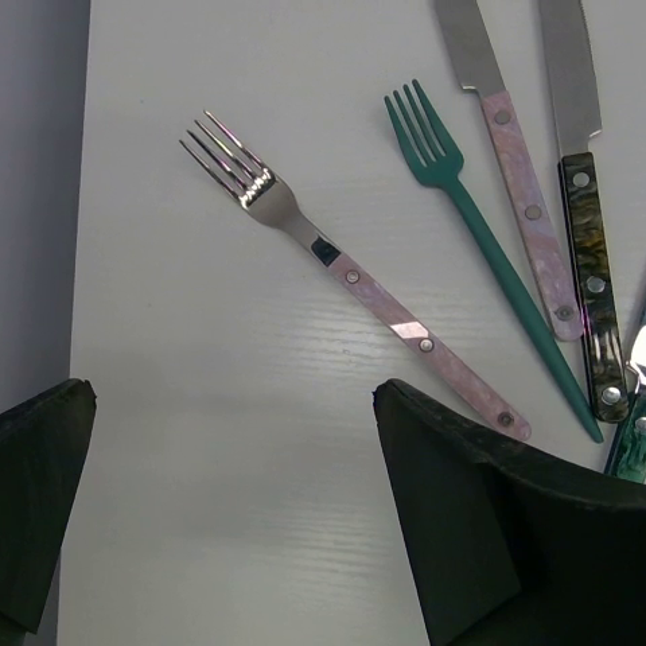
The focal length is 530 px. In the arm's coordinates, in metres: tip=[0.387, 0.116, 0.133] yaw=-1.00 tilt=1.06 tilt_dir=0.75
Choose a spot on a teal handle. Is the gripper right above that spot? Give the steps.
Teal handle: at (530, 316)
Spot straight below the gripper: (314, 394)
Gap right in the image ≈ 0.097 m
Gap up in the image ≈ 0.031 m
Image right, in the arm's axes = (cos(yaw), sin(yaw)) = (cos(-1.00), sin(-1.00)) = (0.540, -0.841)
Image up, in the arm's axes = (-sin(yaw), cos(yaw)) = (0.841, 0.540)
Move = gap right × image right + gap up × image up = 0.097 × (0.540, -0.841) + 0.031 × (0.841, 0.540) = (0.078, -0.065) m
Target = tip + move = (0.387, 0.116) + (0.078, -0.065) = (0.465, 0.051) m
Length of the move = √(0.078² + (-0.065)²) = 0.102 m
Lined up (within 0.02 m)? 0.102 ≥ 0.02, so no
